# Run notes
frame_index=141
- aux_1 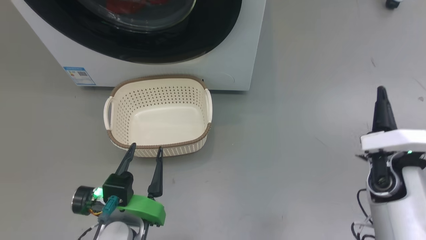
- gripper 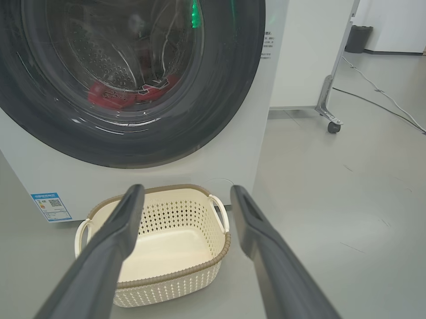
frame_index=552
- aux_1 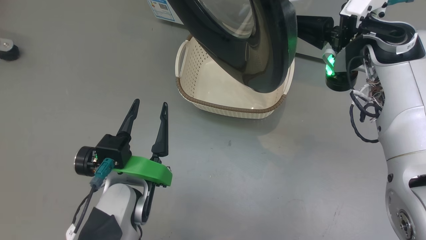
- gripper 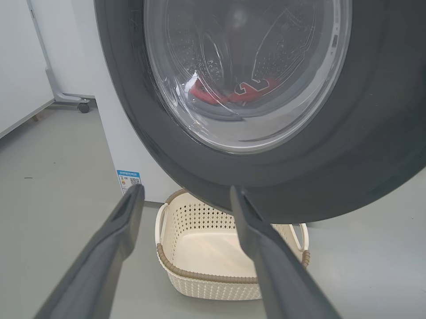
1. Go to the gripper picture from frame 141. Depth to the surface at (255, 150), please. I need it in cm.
54.6
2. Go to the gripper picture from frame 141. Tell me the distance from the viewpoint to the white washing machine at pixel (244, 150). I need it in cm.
54.0
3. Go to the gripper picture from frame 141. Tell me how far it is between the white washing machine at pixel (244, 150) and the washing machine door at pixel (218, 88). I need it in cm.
18.2
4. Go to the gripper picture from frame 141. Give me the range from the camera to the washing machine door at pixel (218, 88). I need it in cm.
41.3
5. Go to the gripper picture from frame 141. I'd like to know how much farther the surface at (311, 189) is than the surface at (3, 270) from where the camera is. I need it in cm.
31.8
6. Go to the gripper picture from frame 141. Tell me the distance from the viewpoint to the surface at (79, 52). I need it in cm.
40.4
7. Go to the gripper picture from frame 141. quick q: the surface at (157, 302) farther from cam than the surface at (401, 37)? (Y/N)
N.
